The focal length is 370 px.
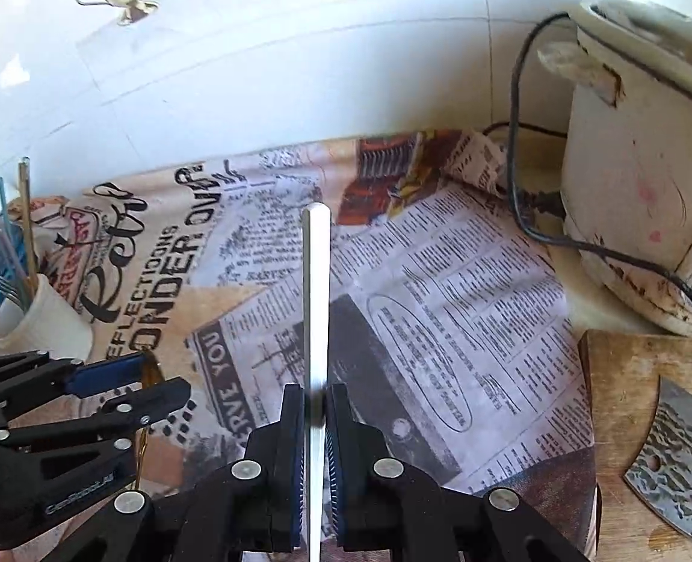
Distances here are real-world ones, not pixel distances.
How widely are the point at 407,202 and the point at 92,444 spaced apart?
34.3cm

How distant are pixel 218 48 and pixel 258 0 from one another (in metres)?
0.07

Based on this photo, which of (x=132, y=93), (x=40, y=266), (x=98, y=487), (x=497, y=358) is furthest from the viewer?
(x=40, y=266)

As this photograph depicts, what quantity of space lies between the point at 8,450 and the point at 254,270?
0.28 m

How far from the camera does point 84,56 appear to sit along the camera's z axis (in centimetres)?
29.6

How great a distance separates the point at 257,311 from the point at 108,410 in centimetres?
18.8

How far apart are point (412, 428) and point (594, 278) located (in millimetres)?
204

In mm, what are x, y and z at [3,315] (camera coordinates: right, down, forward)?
(-361, 30, 268)

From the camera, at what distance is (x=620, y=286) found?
0.23 metres

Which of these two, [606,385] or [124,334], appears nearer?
[606,385]

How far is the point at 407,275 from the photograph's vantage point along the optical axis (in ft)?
1.04

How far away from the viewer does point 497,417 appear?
226 millimetres

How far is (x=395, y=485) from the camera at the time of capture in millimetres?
70

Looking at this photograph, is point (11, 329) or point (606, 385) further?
point (11, 329)

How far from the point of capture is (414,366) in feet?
0.85

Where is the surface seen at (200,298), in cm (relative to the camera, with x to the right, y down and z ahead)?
(-14.1, 1.6, 34.3)

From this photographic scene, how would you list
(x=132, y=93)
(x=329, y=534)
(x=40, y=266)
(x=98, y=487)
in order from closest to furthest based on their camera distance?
(x=98, y=487), (x=329, y=534), (x=132, y=93), (x=40, y=266)

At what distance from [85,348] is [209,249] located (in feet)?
0.58

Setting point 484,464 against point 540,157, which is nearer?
point 484,464

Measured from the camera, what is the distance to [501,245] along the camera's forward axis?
320mm

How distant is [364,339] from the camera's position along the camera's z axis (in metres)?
0.28

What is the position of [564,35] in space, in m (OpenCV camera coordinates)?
(0.224, -0.247, 0.263)

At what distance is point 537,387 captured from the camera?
0.768 ft
